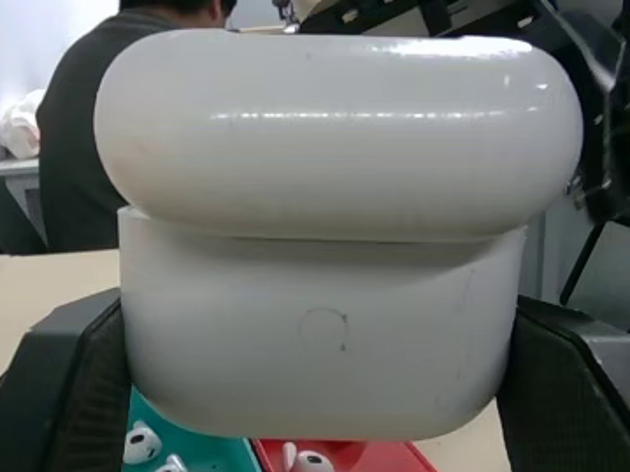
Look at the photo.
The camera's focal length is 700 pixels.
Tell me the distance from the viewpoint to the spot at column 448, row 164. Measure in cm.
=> 7.5 centimeters
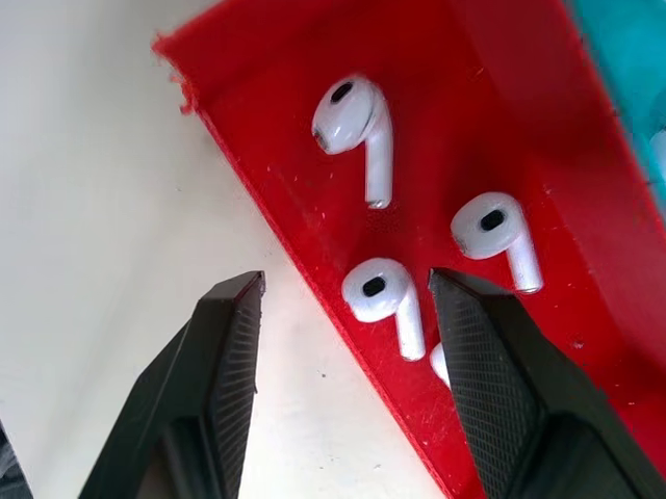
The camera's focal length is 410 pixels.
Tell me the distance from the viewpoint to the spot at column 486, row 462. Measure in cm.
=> 7.4 centimeters
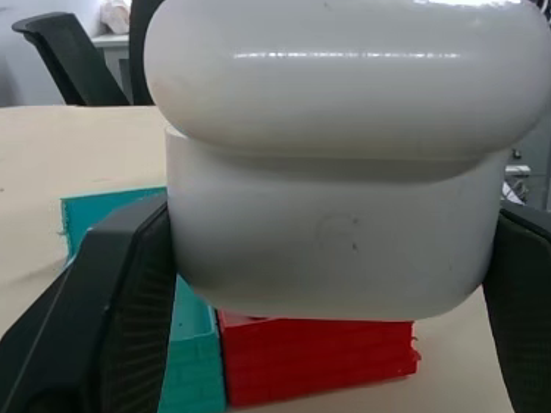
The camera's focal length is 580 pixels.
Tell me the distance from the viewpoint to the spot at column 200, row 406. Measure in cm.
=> 23.1 centimeters
